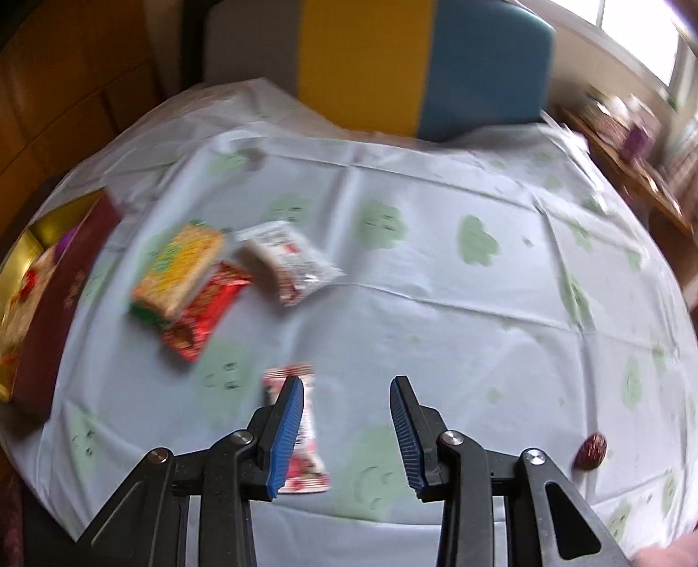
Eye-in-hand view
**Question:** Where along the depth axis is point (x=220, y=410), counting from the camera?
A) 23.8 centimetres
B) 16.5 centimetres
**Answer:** B)

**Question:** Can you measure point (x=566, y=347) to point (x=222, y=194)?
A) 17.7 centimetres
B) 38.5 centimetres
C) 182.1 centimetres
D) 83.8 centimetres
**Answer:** B)

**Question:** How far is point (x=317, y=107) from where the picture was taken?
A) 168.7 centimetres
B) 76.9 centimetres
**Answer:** B)

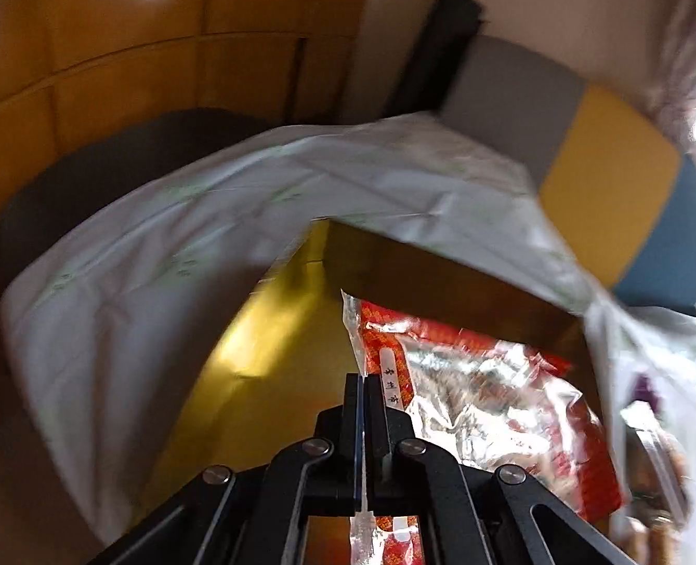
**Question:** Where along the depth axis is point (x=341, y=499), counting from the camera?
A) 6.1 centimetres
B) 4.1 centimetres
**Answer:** A)

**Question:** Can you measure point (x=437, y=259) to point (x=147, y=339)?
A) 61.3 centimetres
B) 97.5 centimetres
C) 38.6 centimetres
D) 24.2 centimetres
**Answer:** D)

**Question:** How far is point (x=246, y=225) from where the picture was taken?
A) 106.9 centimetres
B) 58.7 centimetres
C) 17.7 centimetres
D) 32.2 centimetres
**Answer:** D)

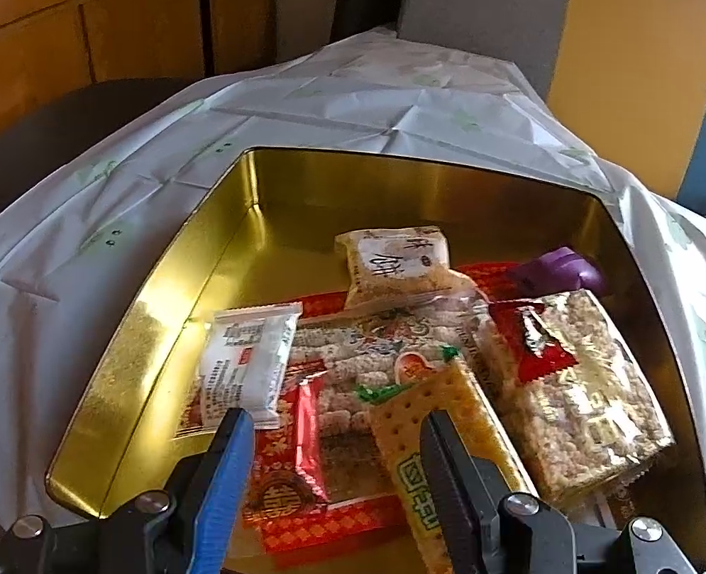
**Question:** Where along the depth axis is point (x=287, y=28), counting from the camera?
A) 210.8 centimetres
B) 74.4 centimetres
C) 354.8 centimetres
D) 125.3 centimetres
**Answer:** D)

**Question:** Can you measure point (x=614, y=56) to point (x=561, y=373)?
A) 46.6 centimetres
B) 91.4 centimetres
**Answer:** B)

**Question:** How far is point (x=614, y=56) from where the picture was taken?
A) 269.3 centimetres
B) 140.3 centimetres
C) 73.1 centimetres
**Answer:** C)

